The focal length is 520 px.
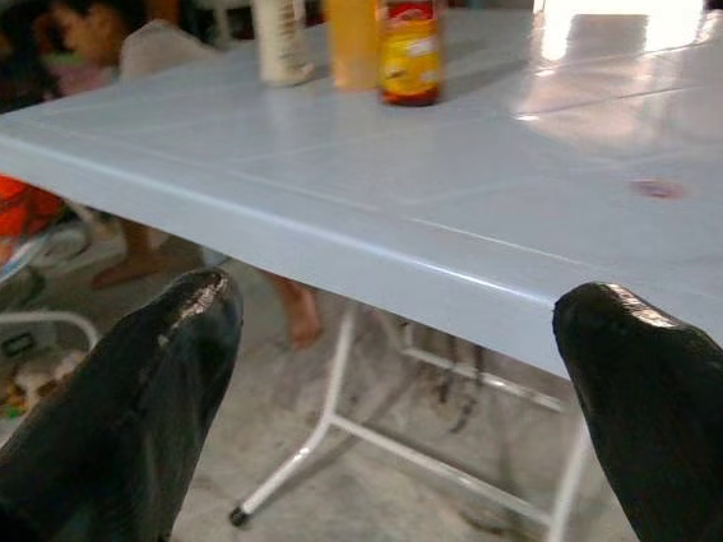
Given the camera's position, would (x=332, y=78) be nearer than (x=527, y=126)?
No

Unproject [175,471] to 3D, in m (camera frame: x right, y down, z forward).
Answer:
(-0.027, 0.028, 0.073)

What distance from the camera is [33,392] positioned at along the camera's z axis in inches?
45.15

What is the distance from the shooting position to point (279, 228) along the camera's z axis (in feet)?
0.882

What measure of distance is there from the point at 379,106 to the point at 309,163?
0.119 metres

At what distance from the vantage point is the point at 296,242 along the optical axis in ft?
0.868

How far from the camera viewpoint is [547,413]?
1.072 meters

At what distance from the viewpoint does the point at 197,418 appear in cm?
8.0

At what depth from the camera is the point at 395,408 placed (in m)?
1.098

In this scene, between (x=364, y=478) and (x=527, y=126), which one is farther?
(x=364, y=478)

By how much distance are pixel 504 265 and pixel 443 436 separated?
2.910 ft

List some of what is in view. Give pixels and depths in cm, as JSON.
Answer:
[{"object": "bottles", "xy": [409, 45], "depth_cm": 39.3}]

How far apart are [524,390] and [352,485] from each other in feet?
1.354

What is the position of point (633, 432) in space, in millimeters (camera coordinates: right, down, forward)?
(40, 24, 77)

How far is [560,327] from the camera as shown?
100 millimetres

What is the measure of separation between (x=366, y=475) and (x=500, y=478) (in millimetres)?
249

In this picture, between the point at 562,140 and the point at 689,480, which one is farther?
the point at 562,140

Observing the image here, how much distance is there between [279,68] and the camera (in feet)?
1.686
